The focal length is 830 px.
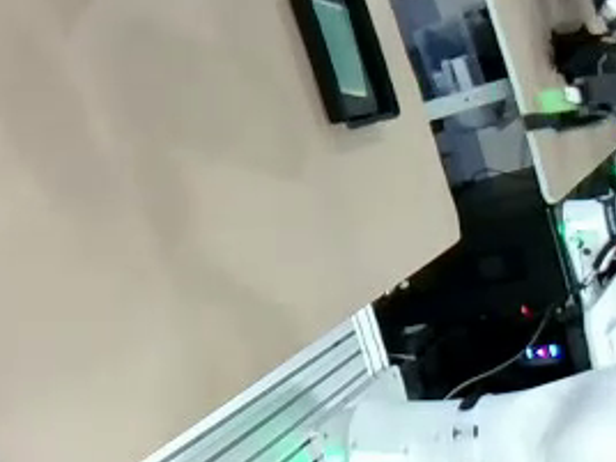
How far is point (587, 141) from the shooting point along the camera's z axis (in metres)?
2.363

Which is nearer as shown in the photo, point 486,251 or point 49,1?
point 49,1

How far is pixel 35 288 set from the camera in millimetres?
578

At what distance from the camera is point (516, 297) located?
2.226 m

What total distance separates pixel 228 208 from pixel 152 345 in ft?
0.554

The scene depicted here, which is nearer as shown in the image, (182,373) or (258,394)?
(182,373)

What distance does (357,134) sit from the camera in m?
1.001

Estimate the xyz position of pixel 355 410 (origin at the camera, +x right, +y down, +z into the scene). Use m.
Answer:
(0.066, 0.245, 1.125)

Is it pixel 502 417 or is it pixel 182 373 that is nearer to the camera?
pixel 182 373

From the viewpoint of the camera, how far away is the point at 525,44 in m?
2.044

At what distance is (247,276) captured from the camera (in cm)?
77.9

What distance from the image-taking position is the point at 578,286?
2.067 m

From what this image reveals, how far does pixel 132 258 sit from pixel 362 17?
1.711 ft

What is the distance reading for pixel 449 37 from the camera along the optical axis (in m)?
2.283

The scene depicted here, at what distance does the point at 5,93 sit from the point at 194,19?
253mm

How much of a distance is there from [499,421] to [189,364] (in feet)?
1.571

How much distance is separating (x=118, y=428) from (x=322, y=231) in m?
0.361

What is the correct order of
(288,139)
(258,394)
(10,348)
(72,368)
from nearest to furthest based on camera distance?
1. (10,348)
2. (72,368)
3. (288,139)
4. (258,394)

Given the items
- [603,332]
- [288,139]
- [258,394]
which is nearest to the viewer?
[288,139]

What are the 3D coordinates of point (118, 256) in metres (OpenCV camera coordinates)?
(-0.151, 0.019, 0.652)

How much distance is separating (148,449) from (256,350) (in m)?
0.165

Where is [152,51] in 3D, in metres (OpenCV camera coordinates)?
(-0.139, -0.163, 0.735)

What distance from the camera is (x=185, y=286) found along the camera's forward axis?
708 mm
